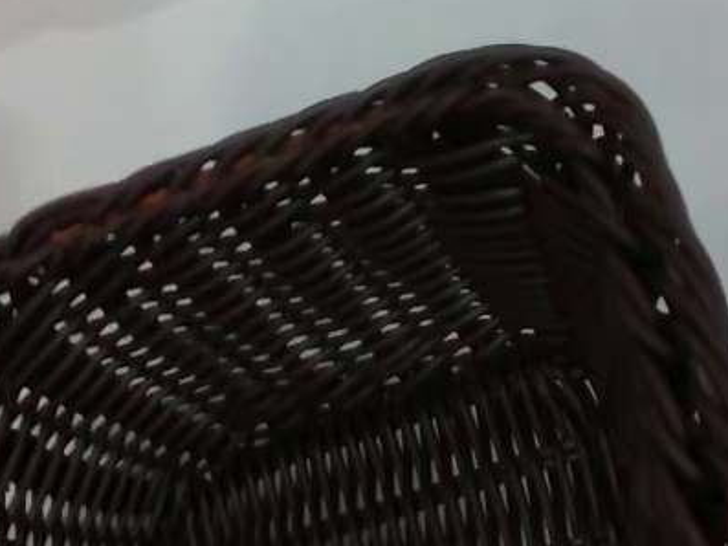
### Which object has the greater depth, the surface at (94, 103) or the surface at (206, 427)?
surface at (94, 103)

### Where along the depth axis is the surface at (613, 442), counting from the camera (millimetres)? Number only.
323

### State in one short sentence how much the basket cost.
I can't tell the basket's price from a photo.

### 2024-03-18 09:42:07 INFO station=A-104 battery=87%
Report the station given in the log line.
A-104

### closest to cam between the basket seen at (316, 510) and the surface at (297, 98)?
basket seen at (316, 510)

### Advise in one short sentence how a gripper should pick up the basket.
Grip the thick braided rim firmly but gently, so the woven strands don't get bent or snagged.

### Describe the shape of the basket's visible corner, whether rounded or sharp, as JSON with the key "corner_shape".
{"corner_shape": "rounded"}

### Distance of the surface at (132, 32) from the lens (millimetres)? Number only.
422

